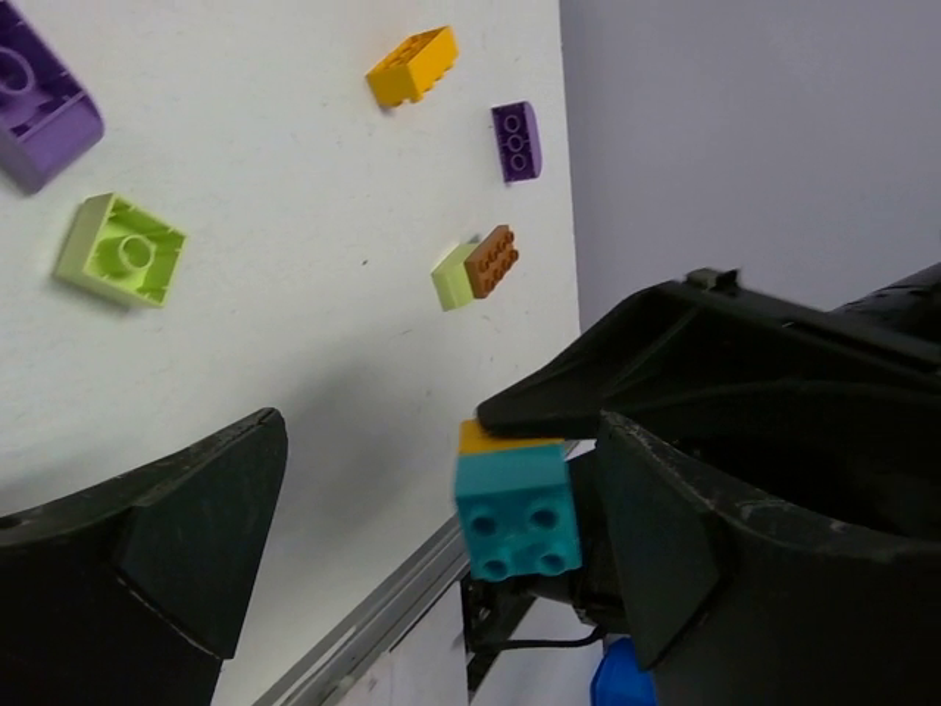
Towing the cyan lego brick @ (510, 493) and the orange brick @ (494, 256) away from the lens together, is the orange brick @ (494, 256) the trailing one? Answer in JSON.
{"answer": "no"}
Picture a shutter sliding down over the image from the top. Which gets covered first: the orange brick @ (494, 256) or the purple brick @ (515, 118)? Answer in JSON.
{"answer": "the purple brick"}
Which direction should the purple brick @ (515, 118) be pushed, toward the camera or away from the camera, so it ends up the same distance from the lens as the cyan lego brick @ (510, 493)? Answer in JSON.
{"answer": "toward the camera"}
